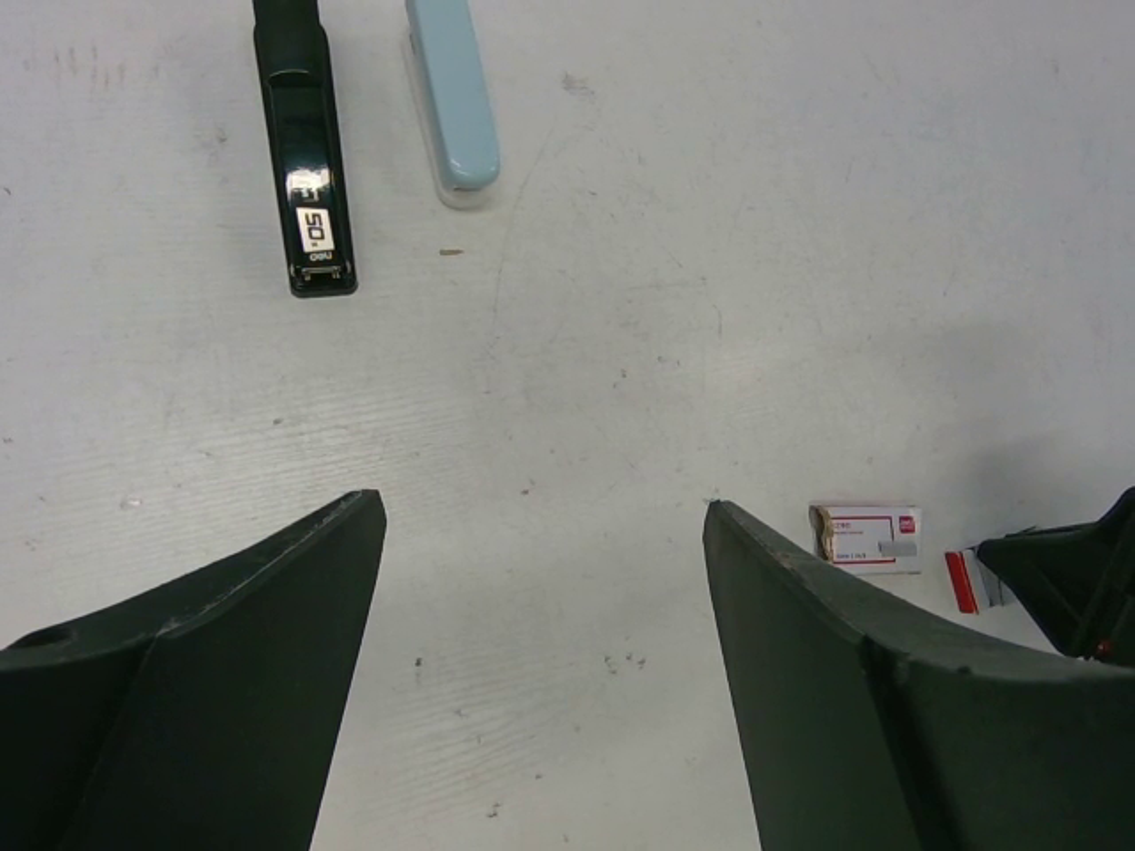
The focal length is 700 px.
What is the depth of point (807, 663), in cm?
8.5
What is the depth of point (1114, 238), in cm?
49.9
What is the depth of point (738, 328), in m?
0.405
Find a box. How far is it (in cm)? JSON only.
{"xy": [864, 539], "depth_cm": 39.2}
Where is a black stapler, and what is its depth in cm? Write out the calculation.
Position in the image: (293, 54)
Edge pixels: (271, 151), (340, 141)
Span in the image = sqrt((340 - 271)**2 + (151 - 141)**2) = 70 px
Real span ~ 3.1 cm
Distance = focal length * real span / span in the image = 700 * 3.1 / 70 = 31.0 cm
